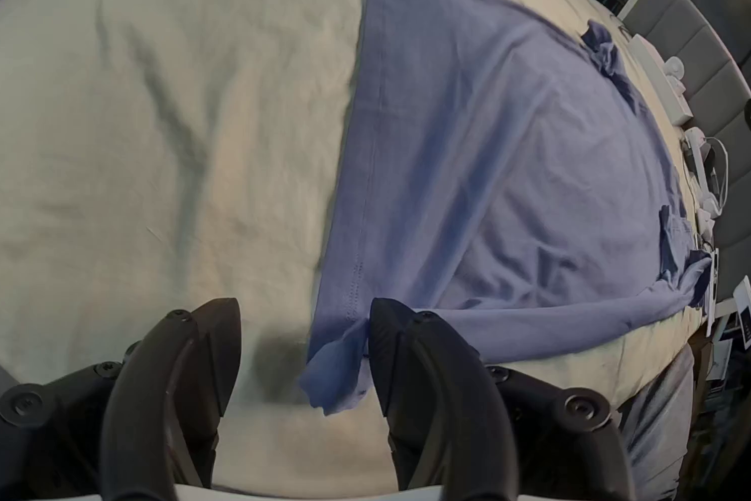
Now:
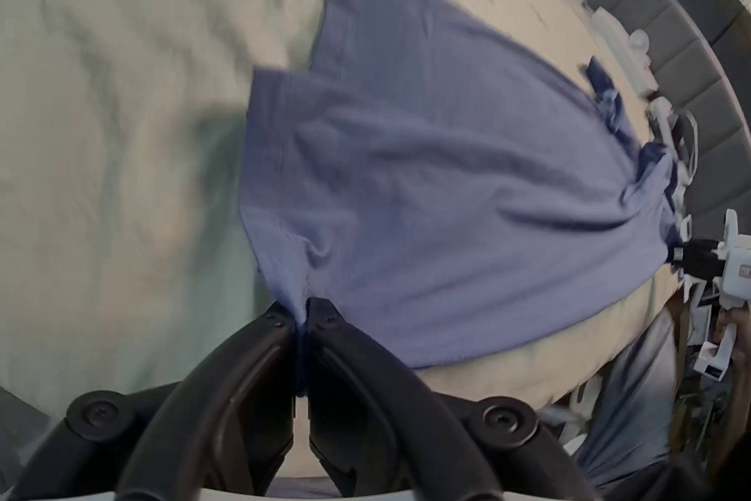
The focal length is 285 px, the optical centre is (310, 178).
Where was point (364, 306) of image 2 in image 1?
hidden
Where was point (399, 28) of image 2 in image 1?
[468, 74]
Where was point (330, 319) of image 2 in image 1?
on the gripper
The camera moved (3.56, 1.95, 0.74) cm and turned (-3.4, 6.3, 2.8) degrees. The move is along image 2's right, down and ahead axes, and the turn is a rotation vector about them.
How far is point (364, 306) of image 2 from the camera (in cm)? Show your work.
Match in image 1: hidden, so can't triangulate
Depth by eye ≈ 15.5 cm
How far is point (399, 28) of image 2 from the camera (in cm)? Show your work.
Match in image 1: (468, 74)
Lens distortion: too large to triangulate
Depth by eye ≈ 23.0 cm
